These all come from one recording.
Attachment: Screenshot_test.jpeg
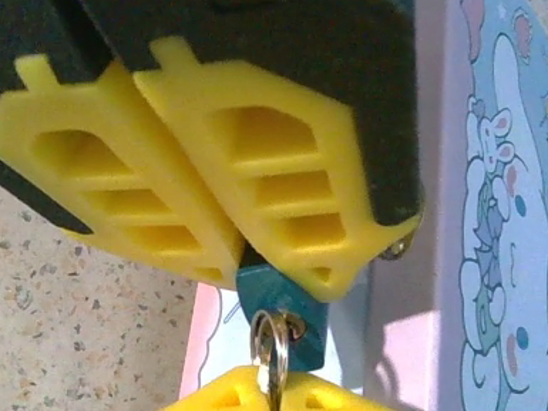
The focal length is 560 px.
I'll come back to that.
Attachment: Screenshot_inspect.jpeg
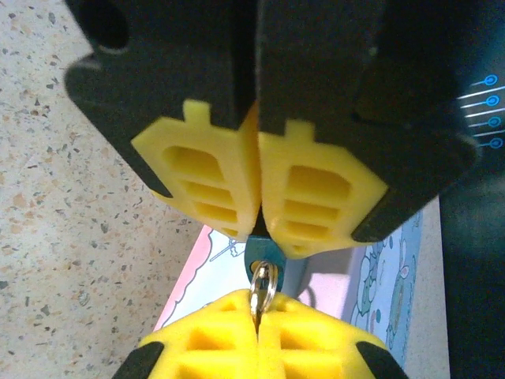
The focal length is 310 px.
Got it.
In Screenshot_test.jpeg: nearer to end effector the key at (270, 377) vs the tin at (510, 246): the key
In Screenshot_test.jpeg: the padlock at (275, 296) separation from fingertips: 1.8 centimeters
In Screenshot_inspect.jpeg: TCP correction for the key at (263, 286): 0.1 centimeters right; 1.2 centimeters up
